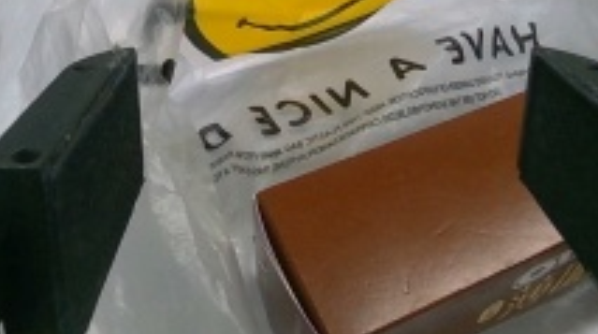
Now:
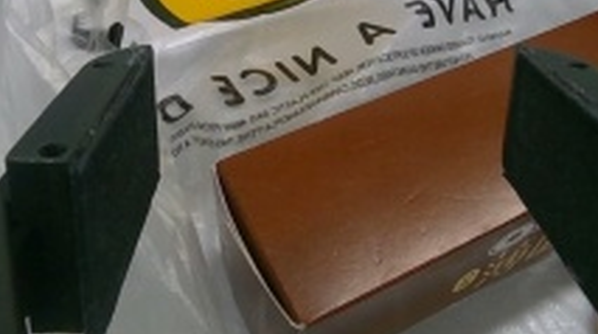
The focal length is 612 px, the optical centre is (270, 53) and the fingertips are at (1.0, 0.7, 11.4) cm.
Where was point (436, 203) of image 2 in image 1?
[462, 237]
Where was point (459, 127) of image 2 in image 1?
[485, 164]
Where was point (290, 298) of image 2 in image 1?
[325, 323]
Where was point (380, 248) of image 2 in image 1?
[409, 279]
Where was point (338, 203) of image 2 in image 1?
[369, 235]
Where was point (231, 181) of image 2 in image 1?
[270, 210]
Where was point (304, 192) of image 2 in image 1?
[338, 223]
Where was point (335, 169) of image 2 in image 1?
[367, 202]
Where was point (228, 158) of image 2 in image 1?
[268, 189]
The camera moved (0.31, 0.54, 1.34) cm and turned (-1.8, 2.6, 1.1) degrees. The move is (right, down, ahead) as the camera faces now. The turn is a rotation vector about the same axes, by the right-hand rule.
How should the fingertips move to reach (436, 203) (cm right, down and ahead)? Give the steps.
Same point in image 1: (462, 237)
Lens distortion: small
With the camera's turn undone = (462, 237) rotated by (1.8, -2.6, -1.1) degrees = (434, 211)
Parallax in y = 211 - 203 = 8 px, too small to triangulate
Estimated depth ≈ 15.3 cm
Right of the camera = (x - centre x) · depth / focal length = (436 - 270) · 15.3 / 612 = 4.2 cm
Down from the camera = (y - centre y) · depth / focal length = (203 - 53) · 15.3 / 612 = 3.8 cm
From the fingertips = (right, down, depth) - fingertips = (4.2, 3.8, 15.3) - (1.0, 0.7, 11.4) = (3.2, 3.1, 3.9) cm
If I closed now, would that point be between the fingertips? no
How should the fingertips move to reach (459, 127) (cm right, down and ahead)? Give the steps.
Same point in image 1: (485, 164)
Lens distortion: small
With the camera's turn undone = (485, 164) rotated by (1.8, -2.6, -1.1) degrees = (455, 139)
Parallax in y = 139 - 127 = 12 px
Pixels from centre = 139 - 53 = 86 px
Depth = (focal length · move down - pixels from centre · move ahead) / parallax = (612 · 0.54 - 86 · 1.34) / 12 = (330.48 - 115.24) / 12 = 215.24 / 12 = 17.9 cm
Right of the camera = (x - centre x) · depth / focal length = (459 - 270) · 17.9 / 612 = 5.5 cm
Down from the camera = (y - centre y) · depth / focal length = (127 - 53) · 17.9 / 612 = 2.2 cm
From the fingertips = (right, down, depth) - fingertips = (5.5, 2.2, 17.9) - (1.0, 0.7, 11.4) = (4.5, 1.5, 6.5) cm
If I closed now, would that point be between the fingertips? no
